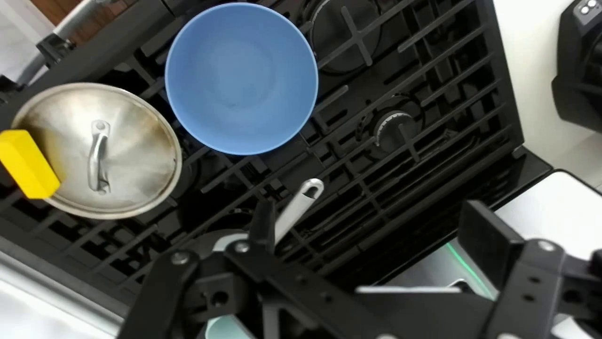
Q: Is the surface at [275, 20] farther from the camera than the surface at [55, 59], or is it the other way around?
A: Comparing how far the surface at [275, 20] and the surface at [55, 59] are from the camera, the farther is the surface at [55, 59].
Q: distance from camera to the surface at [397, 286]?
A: The range from the camera to the surface at [397, 286] is 63.0 cm.
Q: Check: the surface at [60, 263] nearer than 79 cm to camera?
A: Yes
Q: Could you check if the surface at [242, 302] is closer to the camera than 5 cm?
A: No
